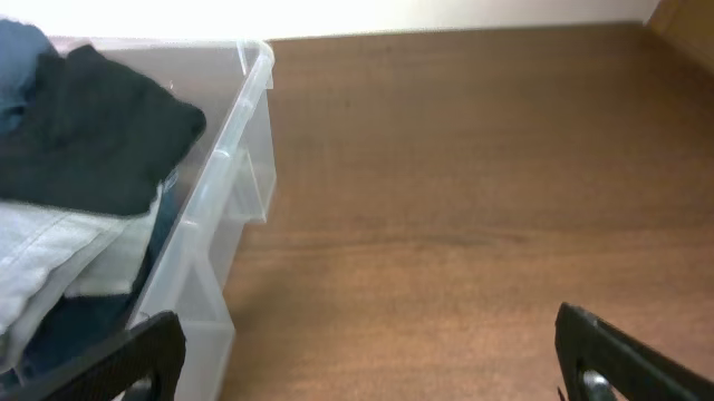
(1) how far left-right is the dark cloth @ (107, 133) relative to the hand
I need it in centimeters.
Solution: 17.2 cm left
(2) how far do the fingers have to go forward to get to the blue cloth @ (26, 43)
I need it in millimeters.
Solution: 215 mm
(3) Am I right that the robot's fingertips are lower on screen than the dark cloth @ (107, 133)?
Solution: yes
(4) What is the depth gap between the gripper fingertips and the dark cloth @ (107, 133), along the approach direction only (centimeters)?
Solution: 17.3 cm
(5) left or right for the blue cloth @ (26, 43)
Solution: left
